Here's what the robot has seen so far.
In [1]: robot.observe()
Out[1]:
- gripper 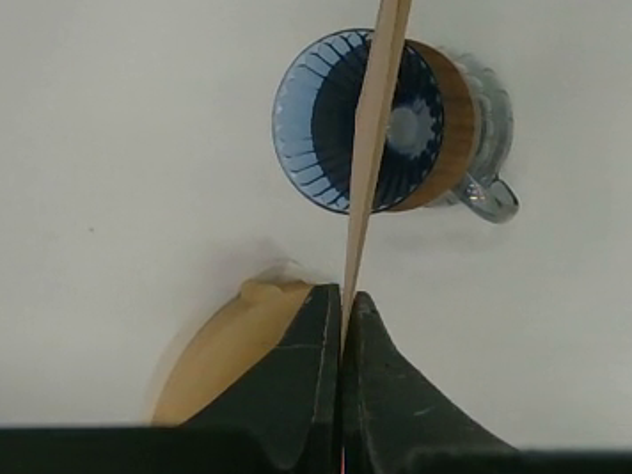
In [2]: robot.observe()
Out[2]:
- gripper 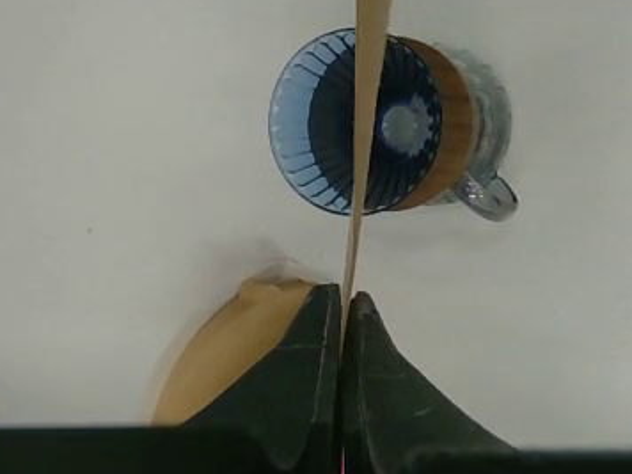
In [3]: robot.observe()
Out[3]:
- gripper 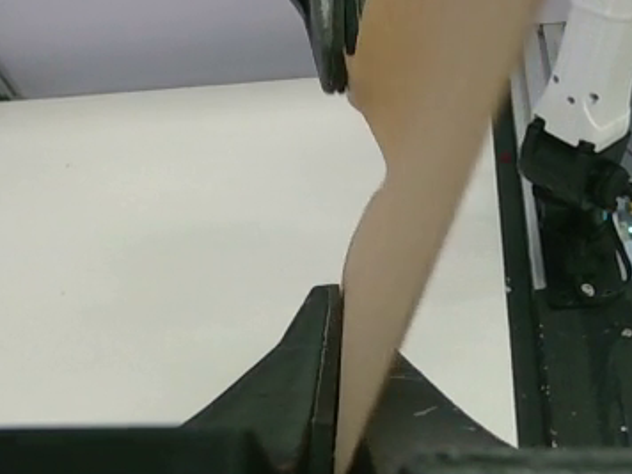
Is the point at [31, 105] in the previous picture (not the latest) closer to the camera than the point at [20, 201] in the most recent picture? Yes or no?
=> Yes
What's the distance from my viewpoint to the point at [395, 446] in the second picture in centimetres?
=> 7.2 cm
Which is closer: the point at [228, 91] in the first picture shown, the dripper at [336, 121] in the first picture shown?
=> The dripper at [336, 121] in the first picture shown
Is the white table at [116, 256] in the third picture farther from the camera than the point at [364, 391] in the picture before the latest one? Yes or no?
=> Yes
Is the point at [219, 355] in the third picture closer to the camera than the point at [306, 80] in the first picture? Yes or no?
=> No
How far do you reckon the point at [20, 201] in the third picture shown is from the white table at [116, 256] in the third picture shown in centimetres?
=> 17.7 cm
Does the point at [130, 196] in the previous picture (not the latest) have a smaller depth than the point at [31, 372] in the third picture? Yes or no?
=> Yes
